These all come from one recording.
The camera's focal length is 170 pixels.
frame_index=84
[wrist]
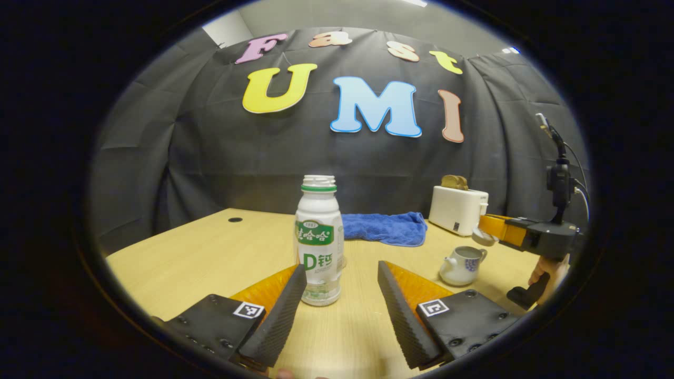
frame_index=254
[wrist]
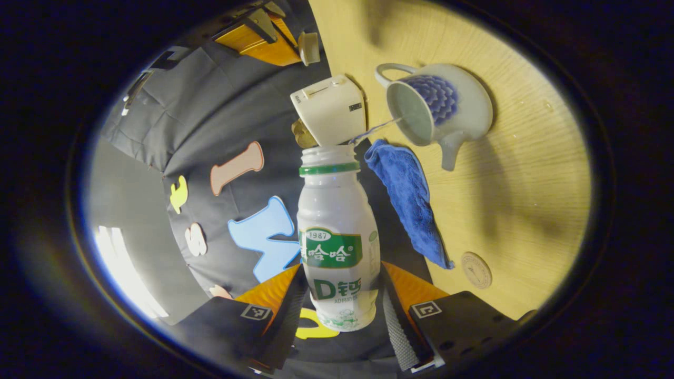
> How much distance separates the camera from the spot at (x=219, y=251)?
623 millimeters
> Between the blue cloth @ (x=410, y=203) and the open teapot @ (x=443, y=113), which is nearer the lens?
the open teapot
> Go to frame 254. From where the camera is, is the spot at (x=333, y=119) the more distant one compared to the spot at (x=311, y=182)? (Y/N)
Y
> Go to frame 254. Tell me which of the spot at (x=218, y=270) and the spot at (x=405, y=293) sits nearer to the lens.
the spot at (x=405, y=293)
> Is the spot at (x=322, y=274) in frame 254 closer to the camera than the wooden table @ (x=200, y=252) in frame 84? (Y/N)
Y
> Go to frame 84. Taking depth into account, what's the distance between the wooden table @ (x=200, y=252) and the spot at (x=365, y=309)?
392 millimeters
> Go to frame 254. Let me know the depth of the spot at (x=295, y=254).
560 millimeters
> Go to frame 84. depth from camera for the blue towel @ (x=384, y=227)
480 millimeters
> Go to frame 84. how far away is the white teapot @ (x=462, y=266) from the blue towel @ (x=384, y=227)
286 millimeters
